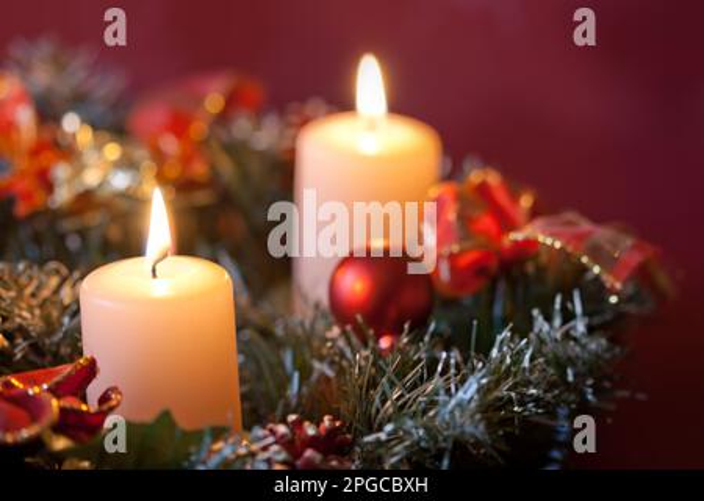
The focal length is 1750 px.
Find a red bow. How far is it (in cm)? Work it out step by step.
Position in the image: (515, 235)
Edge pixels: (437, 226), (656, 254)
Size in pixels = sqrt((656 - 437)^2 + (254 - 226)^2) = 221 px
Actual size: about 9.0 cm
Distance = focal length * actual size / size in pixels = 1750 * 9.0 / 221 = 71.3 cm
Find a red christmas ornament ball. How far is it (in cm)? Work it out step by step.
Position in the image: (379, 295)
Edge pixels: (330, 285), (432, 302)
Size in pixels = sqrt((432 - 330)^2 + (302 - 285)^2) = 103 px
Actual size: about 4.0 cm
Distance = focal length * actual size / size in pixels = 1750 * 4.0 / 103 = 68.0 cm
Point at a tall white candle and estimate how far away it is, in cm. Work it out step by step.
Position in the image: (359, 168)
Edge pixels: (296, 306), (380, 74)
Size in pixels = sqrt((380 - 296)^2 + (306 - 74)^2) = 247 px
Actual size: about 10.8 cm
Distance = focal length * actual size / size in pixels = 1750 * 10.8 / 247 = 76.5 cm
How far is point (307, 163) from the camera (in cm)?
77.4
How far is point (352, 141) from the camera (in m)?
0.767
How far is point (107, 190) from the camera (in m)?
0.826
